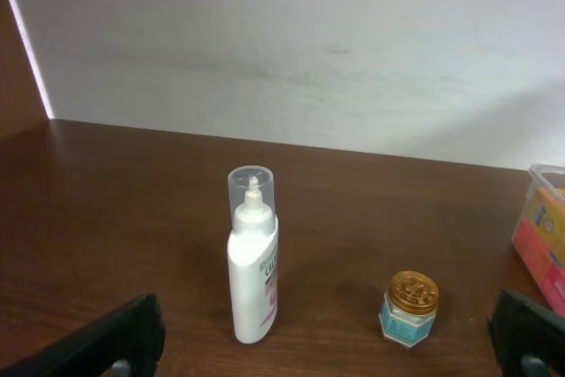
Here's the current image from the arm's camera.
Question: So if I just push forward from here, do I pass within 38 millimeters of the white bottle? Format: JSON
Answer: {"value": false}

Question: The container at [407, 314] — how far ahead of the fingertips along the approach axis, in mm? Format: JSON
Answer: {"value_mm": 123}

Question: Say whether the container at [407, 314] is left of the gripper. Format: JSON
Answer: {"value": false}

